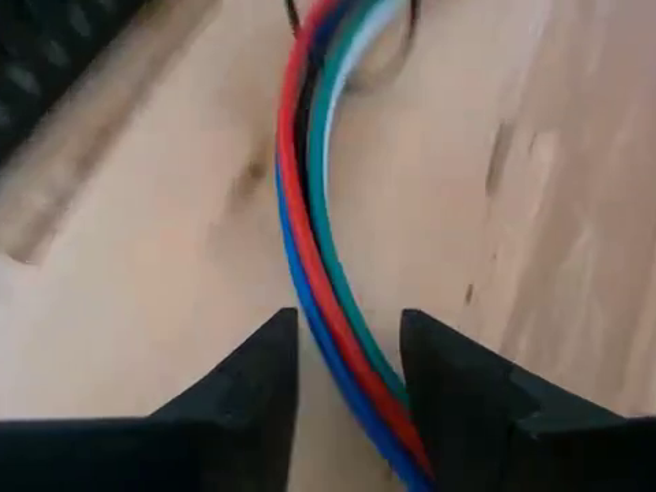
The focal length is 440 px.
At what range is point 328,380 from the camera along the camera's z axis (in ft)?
0.374

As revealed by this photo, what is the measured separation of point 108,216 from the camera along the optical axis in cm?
13.9

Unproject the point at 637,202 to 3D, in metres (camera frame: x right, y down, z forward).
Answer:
(0.089, -0.012, 0.130)

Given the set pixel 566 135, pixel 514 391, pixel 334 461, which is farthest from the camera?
pixel 566 135

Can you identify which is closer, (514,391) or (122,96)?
(514,391)

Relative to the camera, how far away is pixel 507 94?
0.148m

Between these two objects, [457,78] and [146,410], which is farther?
[457,78]

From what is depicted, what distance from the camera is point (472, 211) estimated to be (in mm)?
132

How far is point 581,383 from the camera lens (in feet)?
0.362

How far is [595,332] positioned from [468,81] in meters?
0.089

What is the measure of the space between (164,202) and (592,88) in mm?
144

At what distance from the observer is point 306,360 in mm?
116

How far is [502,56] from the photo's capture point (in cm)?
15.5

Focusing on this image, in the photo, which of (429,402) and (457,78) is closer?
(429,402)

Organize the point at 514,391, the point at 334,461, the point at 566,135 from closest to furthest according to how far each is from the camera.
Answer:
the point at 514,391 → the point at 334,461 → the point at 566,135

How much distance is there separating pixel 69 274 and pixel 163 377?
0.046m

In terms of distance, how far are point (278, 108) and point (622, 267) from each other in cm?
11.5

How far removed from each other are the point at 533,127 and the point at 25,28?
0.548 feet

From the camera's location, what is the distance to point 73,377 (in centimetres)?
11.7

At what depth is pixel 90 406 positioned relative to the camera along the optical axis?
11.4cm

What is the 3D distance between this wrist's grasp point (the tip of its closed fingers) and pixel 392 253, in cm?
2.8

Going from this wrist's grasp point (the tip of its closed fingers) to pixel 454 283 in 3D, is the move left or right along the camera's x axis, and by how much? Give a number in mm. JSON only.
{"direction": "right", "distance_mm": 28}

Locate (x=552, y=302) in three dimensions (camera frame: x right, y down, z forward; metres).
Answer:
(0.060, 0.015, 0.119)

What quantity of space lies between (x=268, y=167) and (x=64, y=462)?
0.116 metres

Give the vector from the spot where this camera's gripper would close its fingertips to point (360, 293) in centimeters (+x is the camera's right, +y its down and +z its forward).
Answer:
(0.2, -0.7, 1.4)

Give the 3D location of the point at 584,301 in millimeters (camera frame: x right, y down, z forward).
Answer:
(68, 15, 119)

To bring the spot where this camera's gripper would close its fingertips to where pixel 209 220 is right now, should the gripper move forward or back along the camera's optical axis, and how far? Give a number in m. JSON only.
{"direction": "forward", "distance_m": 0.026}
